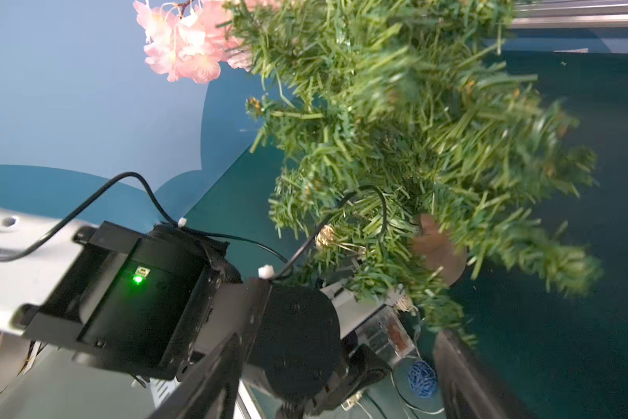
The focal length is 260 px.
fingertips to the blue ball seen at (423, 377): 10.5 inches.
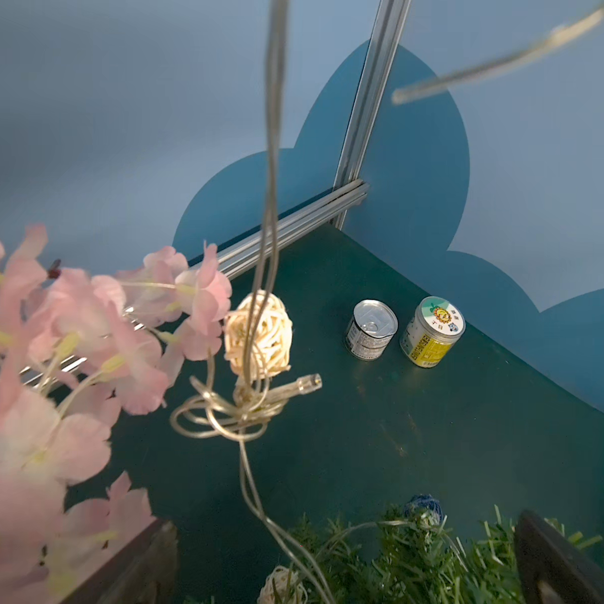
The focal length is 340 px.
fingertips to the silver tin seen at (372, 330): 17.5 inches.
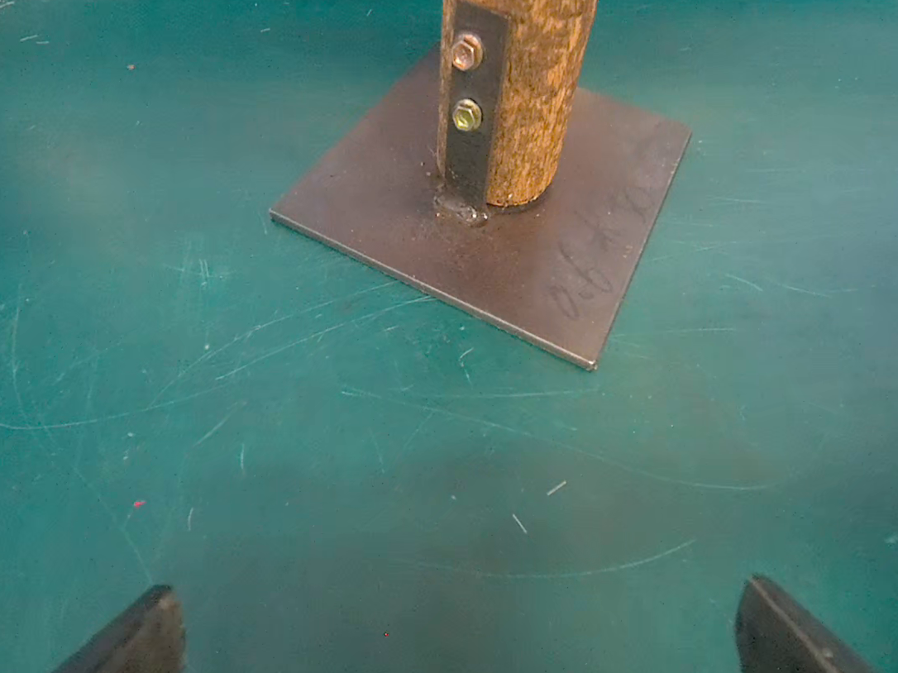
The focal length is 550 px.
fingertips to the metal base plate seen at (482, 245): 5.5 inches.
